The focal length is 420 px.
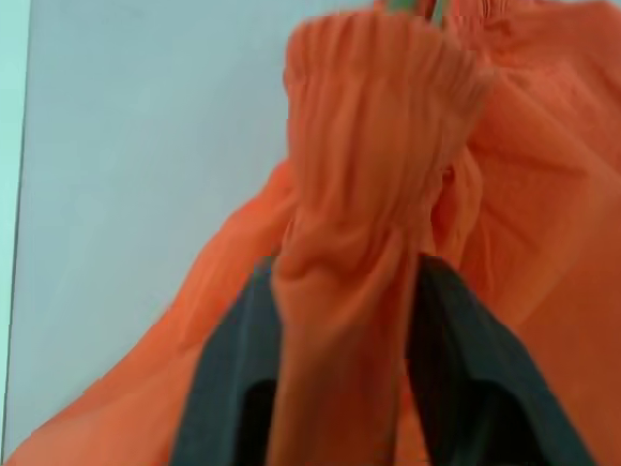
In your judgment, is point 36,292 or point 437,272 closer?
point 437,272

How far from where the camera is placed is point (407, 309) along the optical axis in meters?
0.073

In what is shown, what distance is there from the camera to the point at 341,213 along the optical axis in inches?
2.64

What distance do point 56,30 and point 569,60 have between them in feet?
0.989

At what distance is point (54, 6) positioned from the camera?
0.284m

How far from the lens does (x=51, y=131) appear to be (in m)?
0.252

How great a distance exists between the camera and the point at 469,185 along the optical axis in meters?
0.115

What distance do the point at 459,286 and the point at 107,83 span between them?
0.850 ft

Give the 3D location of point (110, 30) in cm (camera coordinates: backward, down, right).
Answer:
(-27.0, -13.2, -12.9)

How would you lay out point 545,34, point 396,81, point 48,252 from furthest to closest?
point 48,252 → point 545,34 → point 396,81

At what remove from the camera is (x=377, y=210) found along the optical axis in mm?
68

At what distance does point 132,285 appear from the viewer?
211mm

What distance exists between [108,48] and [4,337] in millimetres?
184

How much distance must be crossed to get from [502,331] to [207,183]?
0.180m

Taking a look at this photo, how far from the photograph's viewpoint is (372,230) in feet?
0.224

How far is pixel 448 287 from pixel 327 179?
0.091 feet

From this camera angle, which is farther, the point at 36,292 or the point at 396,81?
the point at 36,292

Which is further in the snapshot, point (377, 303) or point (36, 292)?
point (36, 292)

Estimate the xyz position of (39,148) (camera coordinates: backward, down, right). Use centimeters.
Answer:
(-25.0, -5.1, -16.4)

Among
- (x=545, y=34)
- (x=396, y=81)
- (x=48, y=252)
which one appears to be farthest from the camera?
(x=48, y=252)

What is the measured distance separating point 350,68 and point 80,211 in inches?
8.45

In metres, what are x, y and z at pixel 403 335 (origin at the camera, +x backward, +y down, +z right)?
(-0.073, 0.018, 0.016)

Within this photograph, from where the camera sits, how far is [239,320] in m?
0.066
